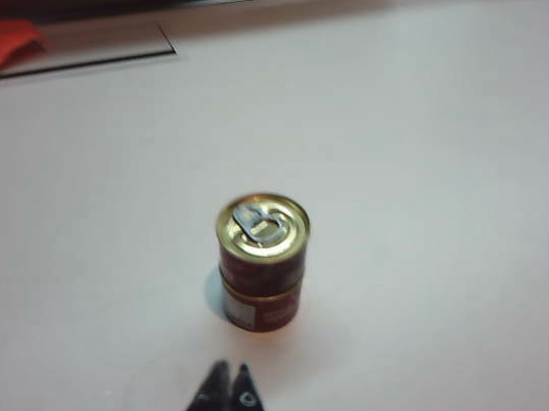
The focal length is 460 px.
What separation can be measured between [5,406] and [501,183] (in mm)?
405

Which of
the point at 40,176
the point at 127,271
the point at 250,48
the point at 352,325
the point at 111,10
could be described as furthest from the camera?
the point at 111,10

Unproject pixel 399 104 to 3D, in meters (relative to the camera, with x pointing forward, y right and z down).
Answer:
(0.506, 0.137, -0.110)

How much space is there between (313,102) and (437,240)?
0.215m

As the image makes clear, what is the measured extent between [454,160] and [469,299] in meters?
0.162

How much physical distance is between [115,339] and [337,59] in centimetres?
43.2

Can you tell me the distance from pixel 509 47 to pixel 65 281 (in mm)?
613

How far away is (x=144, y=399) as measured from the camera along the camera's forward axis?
0.264 m

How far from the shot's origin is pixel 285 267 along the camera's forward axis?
255mm

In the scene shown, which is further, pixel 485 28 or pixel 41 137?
pixel 485 28

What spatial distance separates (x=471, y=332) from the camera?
0.302 metres

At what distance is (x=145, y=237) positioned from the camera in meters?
0.351

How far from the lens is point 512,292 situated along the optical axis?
327 mm

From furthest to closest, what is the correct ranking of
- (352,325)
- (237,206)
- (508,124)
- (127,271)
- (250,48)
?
(250,48) → (508,124) → (127,271) → (352,325) → (237,206)

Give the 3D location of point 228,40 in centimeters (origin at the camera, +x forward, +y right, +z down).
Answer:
(60.6, -6.0, -21.7)

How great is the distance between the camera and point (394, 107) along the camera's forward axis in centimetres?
50.2

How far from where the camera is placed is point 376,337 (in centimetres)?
29.7

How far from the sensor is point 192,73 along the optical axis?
0.540m

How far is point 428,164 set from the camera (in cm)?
43.1

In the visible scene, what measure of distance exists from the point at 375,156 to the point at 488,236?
123 millimetres

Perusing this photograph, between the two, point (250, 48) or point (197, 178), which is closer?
point (197, 178)

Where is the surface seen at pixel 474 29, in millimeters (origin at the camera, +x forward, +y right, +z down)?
(665, 289, -254)

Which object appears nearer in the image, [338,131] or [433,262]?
[433,262]
